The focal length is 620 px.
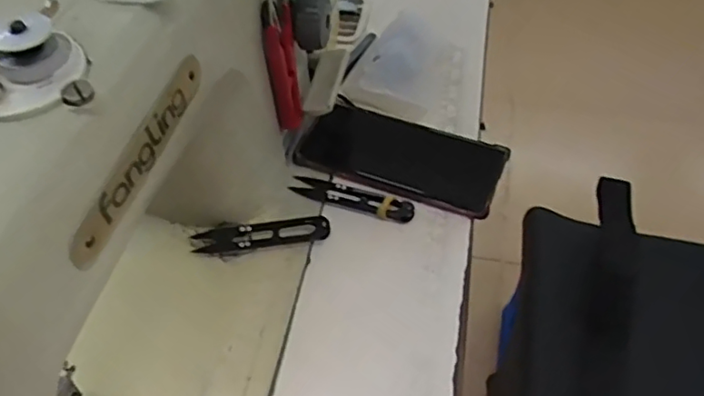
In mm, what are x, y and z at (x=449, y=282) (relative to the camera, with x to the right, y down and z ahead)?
(70, 61, 449)

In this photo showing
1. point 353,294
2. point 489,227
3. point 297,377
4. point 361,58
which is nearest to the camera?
point 297,377

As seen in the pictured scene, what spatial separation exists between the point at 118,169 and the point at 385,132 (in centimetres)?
32.7

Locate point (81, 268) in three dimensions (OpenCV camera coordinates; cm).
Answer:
(-10.8, 2.8, 24.8)

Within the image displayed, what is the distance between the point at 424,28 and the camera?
0.561 meters

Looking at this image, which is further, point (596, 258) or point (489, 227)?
point (489, 227)

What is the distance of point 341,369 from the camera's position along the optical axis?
0.409 metres

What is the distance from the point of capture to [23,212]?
0.722 ft

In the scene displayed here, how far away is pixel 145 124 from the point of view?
10.95 inches

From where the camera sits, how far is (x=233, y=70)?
36.7 cm

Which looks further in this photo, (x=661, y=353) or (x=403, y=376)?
(x=661, y=353)

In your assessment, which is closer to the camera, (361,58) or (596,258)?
(361,58)

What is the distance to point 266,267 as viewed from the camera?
0.451 meters

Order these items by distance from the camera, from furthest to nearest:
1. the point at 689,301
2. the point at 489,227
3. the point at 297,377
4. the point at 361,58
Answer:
the point at 489,227
the point at 689,301
the point at 361,58
the point at 297,377

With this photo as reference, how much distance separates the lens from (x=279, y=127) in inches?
18.16

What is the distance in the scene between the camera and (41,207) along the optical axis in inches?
8.94

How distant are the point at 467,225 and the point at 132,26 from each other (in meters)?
0.284

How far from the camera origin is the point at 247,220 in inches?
18.61

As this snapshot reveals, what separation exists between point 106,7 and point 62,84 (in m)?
0.055

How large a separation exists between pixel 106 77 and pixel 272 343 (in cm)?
22.4

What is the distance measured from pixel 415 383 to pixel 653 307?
78.6 cm

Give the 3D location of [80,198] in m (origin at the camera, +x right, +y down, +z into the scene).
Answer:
(-0.106, 0.000, 0.243)

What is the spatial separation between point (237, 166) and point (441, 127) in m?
0.190
